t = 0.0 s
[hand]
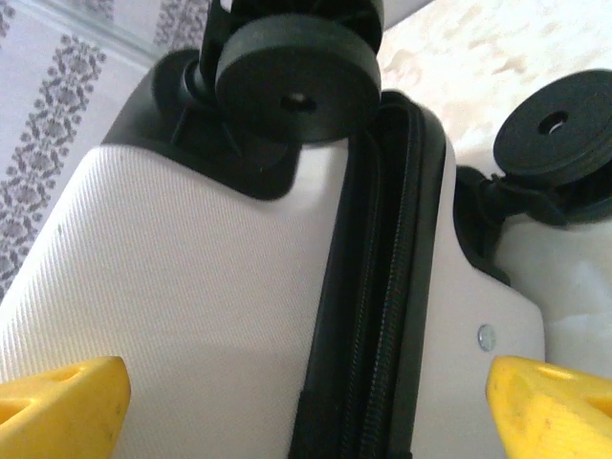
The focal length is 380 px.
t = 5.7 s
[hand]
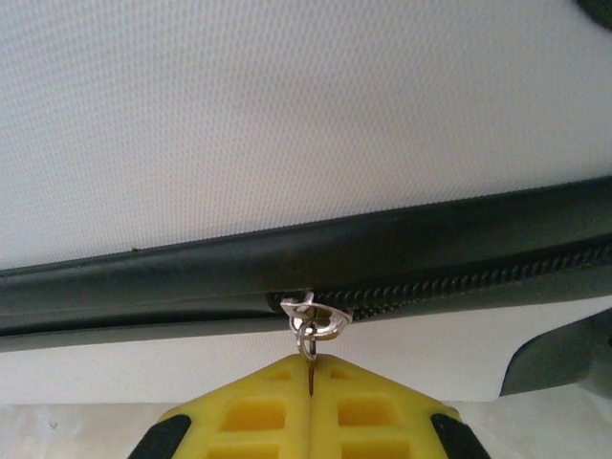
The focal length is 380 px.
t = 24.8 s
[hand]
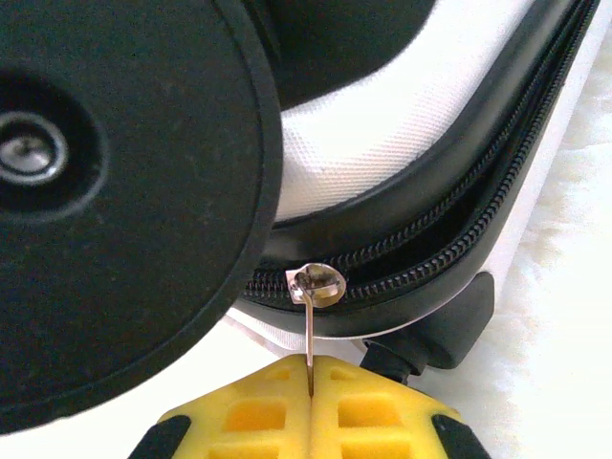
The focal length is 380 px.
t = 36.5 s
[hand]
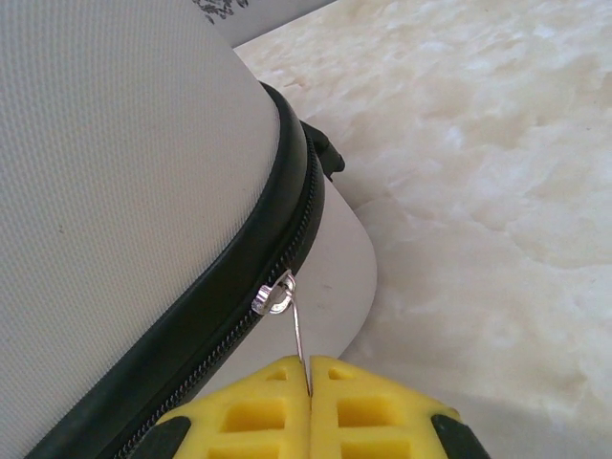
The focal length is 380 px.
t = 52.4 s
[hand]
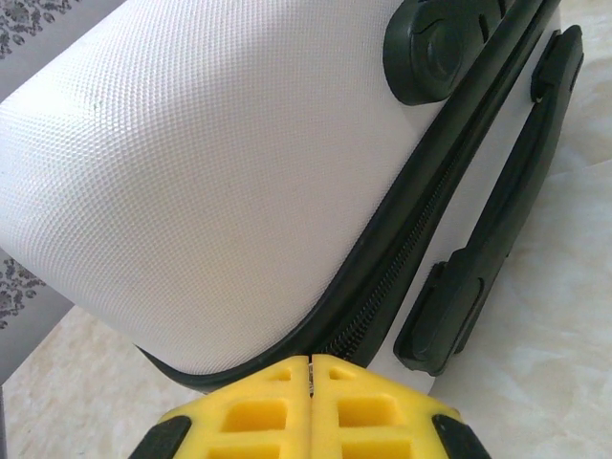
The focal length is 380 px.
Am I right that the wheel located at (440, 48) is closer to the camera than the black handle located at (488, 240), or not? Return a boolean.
true
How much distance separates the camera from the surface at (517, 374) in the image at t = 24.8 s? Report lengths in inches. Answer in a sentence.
The surface at (517, 374) in the image at t = 24.8 s is at a depth of 6.1 inches.
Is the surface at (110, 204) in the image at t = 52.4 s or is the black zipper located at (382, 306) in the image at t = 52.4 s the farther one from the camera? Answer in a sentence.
From the camera's viewpoint, the farther of the surface at (110, 204) in the image at t = 52.4 s and the black zipper located at (382, 306) in the image at t = 52.4 s is the black zipper located at (382, 306) in the image at t = 52.4 s.
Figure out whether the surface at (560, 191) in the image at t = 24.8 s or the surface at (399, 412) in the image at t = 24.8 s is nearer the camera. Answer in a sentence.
Between the surface at (399, 412) in the image at t = 24.8 s and the surface at (560, 191) in the image at t = 24.8 s, the one more in the foreground is the surface at (399, 412) in the image at t = 24.8 s.
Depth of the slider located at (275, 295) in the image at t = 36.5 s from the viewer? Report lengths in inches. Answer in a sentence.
The photo places the slider located at (275, 295) in the image at t = 36.5 s at a depth of 3.9 inches.
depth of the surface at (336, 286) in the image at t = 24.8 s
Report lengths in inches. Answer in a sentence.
From where the picture was taken, the surface at (336, 286) in the image at t = 24.8 s is about 3.5 inches away.
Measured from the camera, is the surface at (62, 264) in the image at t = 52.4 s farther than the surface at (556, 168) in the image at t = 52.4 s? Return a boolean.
false
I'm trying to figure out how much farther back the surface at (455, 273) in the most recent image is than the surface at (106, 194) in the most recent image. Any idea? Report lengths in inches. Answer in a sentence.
Compared with the surface at (106, 194) in the most recent image, the surface at (455, 273) in the most recent image is farther from the lens by 2.7 inches.
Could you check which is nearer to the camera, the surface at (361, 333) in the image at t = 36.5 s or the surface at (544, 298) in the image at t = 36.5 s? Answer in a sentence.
Of the two, the surface at (361, 333) in the image at t = 36.5 s and the surface at (544, 298) in the image at t = 36.5 s, the one nearest the camera is the surface at (544, 298) in the image at t = 36.5 s.
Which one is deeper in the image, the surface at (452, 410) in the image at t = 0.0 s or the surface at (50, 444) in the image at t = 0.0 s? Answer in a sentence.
Of the two, the surface at (50, 444) in the image at t = 0.0 s and the surface at (452, 410) in the image at t = 0.0 s, the farther is the surface at (452, 410) in the image at t = 0.0 s.
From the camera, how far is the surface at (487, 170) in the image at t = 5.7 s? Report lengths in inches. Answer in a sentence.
The distance between the lens and the surface at (487, 170) in the image at t = 5.7 s is 2.7 inches.
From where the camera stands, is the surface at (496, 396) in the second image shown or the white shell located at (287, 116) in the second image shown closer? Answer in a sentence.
Of the surface at (496, 396) in the second image shown and the white shell located at (287, 116) in the second image shown, the camera is closer to the white shell located at (287, 116) in the second image shown.
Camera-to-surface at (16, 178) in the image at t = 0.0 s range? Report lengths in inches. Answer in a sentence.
The photo places the surface at (16, 178) in the image at t = 0.0 s at a depth of 24.0 inches.
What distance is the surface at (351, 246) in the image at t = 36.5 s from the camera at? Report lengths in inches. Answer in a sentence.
The surface at (351, 246) in the image at t = 36.5 s appears at a camera distance of 5.9 inches.
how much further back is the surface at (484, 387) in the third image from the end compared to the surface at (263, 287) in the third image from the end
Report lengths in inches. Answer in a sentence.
The difference in camera distance, the surface at (484, 387) in the third image from the end minus the surface at (263, 287) in the third image from the end, is 2.4 inches.
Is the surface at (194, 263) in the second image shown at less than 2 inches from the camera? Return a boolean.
false
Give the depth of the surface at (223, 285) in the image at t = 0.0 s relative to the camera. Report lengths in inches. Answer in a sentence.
The depth of the surface at (223, 285) in the image at t = 0.0 s is 4.6 inches.
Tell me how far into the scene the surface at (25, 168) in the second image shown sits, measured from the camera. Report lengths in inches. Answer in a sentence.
The camera is separated from the surface at (25, 168) in the second image shown by 3.0 inches.
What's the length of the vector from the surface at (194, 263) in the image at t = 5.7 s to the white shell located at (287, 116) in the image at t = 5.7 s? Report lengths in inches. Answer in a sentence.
The surface at (194, 263) in the image at t = 5.7 s and the white shell located at (287, 116) in the image at t = 5.7 s are 1.5 inches apart.
